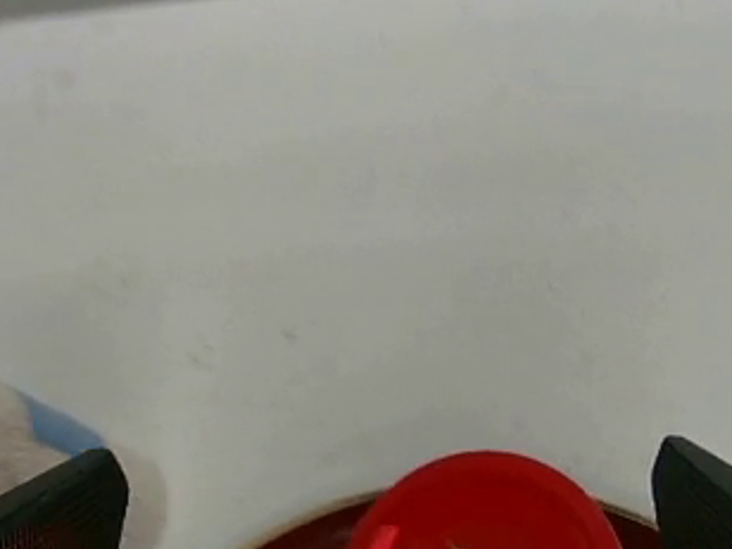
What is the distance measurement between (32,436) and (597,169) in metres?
0.25

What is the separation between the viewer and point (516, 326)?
381mm

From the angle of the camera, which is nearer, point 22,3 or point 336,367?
point 336,367

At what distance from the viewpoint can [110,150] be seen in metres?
0.49

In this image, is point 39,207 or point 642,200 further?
point 39,207

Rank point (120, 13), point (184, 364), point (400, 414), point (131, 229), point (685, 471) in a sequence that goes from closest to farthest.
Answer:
point (685, 471) → point (400, 414) → point (184, 364) → point (131, 229) → point (120, 13)

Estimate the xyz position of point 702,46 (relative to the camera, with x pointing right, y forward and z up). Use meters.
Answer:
(0.150, 0.415, 0.101)

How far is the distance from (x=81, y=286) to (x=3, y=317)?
44mm

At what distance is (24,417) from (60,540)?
21.3 centimetres

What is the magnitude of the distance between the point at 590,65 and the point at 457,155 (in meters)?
0.07

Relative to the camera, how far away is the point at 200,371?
1.370 ft

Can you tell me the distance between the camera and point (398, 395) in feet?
1.26

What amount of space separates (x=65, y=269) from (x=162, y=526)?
0.15 m

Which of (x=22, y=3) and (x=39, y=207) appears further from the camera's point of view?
(x=22, y=3)

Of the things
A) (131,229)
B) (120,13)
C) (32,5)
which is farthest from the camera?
(32,5)

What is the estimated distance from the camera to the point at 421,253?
1.346ft

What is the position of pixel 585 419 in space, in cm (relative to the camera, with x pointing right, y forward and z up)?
(8.5, 35.4, -5.6)

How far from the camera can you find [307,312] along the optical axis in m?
0.41

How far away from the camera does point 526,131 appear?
42.2 centimetres

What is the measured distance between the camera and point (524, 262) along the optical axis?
39.3 cm

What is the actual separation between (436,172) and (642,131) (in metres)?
0.09

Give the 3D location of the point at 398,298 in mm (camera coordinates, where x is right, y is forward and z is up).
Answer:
(14, 404, -11)

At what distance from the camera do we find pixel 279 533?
0.34 meters
